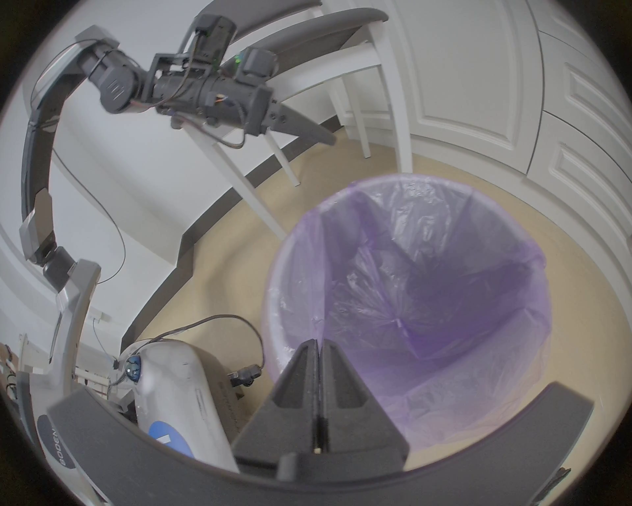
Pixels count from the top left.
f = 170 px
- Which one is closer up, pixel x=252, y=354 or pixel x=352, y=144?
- Of pixel x=252, y=354 and pixel x=352, y=144, the lower depth value goes to pixel x=252, y=354.
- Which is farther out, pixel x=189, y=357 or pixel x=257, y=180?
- Looking at pixel x=189, y=357 and pixel x=257, y=180, the one further back is pixel x=257, y=180.
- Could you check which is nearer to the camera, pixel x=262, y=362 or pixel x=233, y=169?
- The nearer to the camera, of pixel x=262, y=362 and pixel x=233, y=169, is pixel x=233, y=169.
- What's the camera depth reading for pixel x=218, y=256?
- In this image, the depth of pixel x=218, y=256 is roughly 70.2 cm.
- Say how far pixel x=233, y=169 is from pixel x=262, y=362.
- Going straight from pixel x=233, y=169 to pixel x=262, y=362 covers 43.4 cm.
